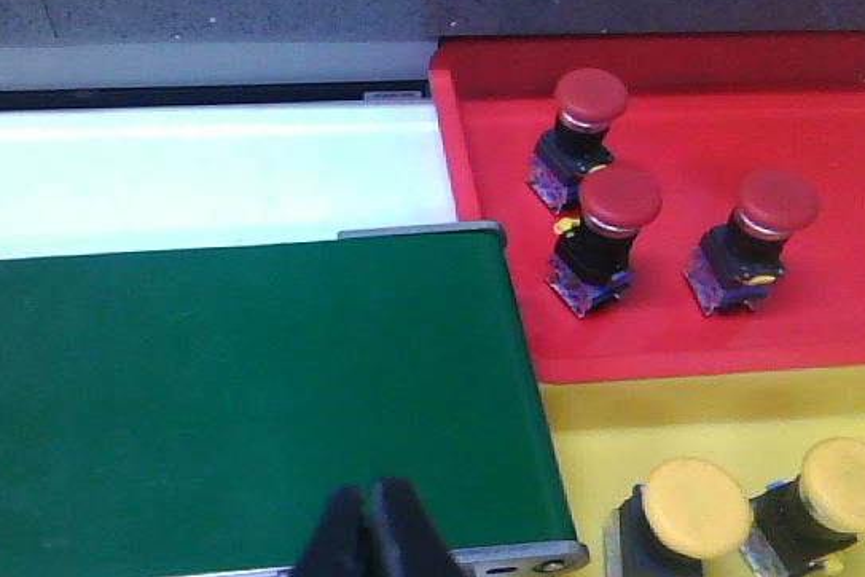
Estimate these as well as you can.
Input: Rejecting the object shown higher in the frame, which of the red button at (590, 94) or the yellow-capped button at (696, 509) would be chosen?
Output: The yellow-capped button.
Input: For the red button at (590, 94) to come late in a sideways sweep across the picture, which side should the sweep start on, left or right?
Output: Left.
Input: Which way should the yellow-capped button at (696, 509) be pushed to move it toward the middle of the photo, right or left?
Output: Left.
